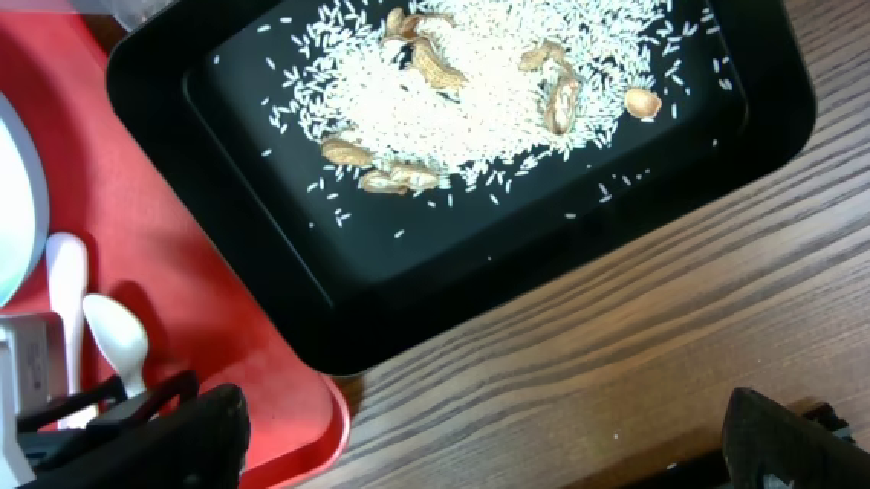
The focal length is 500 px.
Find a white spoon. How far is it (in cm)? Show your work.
Position in the image: (116, 329)
Edge pixels: (95, 294), (141, 371)
Span in the image = sqrt((141 - 95)**2 + (371 - 294)**2) = 90 px
Actual span ~ 5.3 cm
Depth = focal length * actual span / span in the image = 500 * 5.3 / 90 = 29.4 cm
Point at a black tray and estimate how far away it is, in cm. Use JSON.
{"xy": [361, 291], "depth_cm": 28.3}
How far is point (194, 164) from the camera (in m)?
0.245
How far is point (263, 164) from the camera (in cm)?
26.2
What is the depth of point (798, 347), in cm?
28.5
